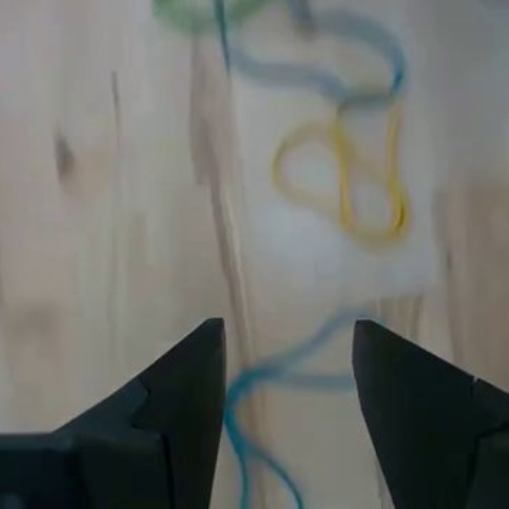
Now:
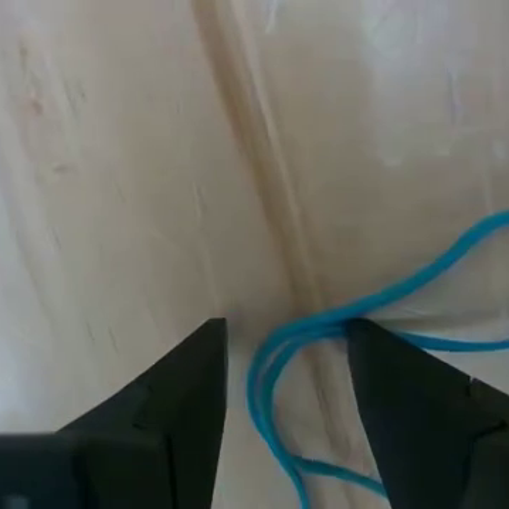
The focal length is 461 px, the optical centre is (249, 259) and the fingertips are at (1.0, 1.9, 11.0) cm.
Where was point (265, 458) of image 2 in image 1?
[225, 447]
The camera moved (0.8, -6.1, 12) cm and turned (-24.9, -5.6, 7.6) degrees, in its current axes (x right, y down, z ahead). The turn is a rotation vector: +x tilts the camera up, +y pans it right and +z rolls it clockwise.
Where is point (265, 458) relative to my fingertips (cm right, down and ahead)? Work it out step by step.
Match in image 1: (225, 447)
Lens distortion: small
Corrected for the turn = (225, 447) rotated by (24.9, 5.6, -7.6) degrees = (281, 236)
Parallax in y = 236 - 458 = -222 px
Pixels from centre = 236 - 259 = -23 px
Depth = (focal length * move down - pixels from centre * move ahead) / parallax = (461 * (-6.1) - (-23) * 12) / (-222) = (-2812.1 - (-276)) / (-222) = -2536.1 / (-222) = 11.4 cm
Right of the camera = (x - centre x) * depth / focal length = (265 - 249) * 11.4 / 461 = 0.4 cm
Down from the camera = (y - centre y) * depth / focal length = (458 - 259) * 11.4 / 461 = 4.9 cm
Offset = (right, down, depth) - fingertips = (0.4, 4.9, 11.4) - (1.0, 1.9, 11.0) = (-0.6, 3.0, 0.4) cm
Is that point where the fingertips would close? no
